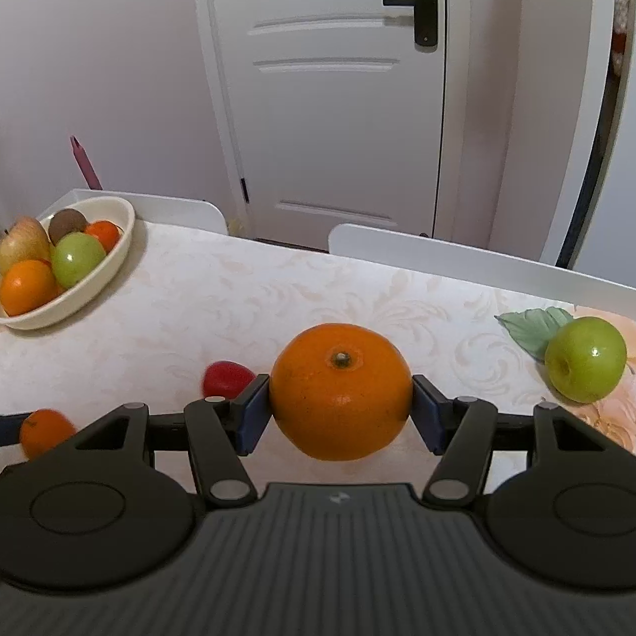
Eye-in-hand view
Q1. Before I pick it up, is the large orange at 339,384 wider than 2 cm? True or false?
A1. true

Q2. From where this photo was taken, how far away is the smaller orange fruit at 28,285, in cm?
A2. Estimated at 23.8 cm.

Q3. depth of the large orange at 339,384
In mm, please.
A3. Estimated at 116 mm.

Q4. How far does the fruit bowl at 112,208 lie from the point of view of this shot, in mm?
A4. 367 mm.

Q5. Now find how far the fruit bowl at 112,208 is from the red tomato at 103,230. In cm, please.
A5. ~6.4 cm

